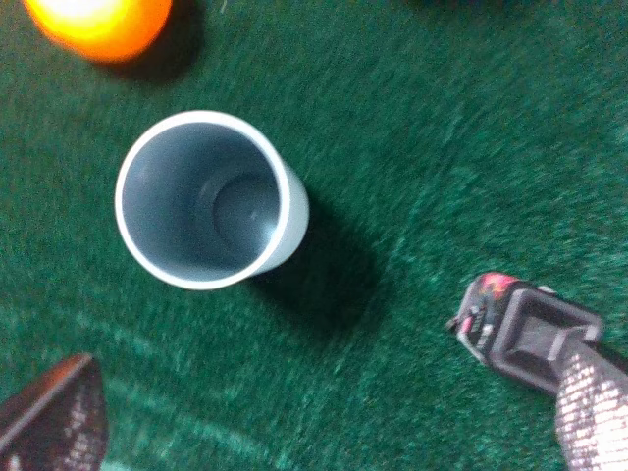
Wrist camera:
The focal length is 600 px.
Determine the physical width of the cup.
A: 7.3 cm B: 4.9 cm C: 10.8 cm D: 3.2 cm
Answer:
A
